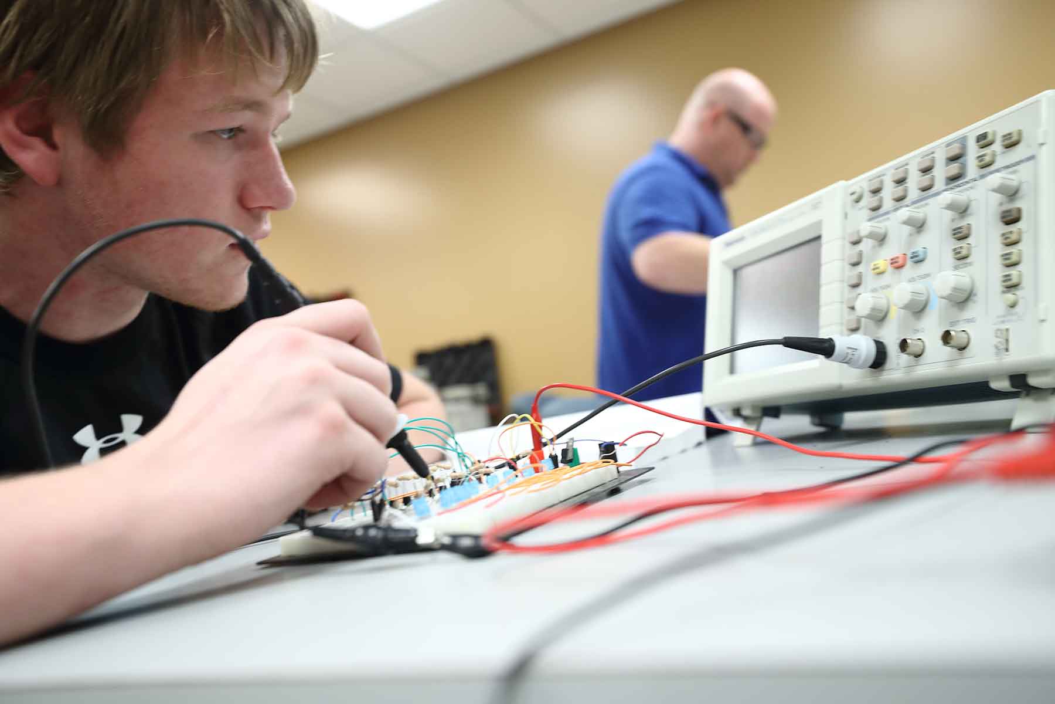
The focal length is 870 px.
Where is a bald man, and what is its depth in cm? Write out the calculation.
Pixel: (673, 233)
Edges: (619, 388), (730, 68)
Size in pixels = √((730 - 619)² + (388 - 68)²) = 339 px
True size ≈ 80.0 cm
Distance from the camera = focal length × true size / size in pixels = 870 × 80.0 / 339 = 205.3 cm
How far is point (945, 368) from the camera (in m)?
0.782
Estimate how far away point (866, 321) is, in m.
0.863
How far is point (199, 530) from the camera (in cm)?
56.5
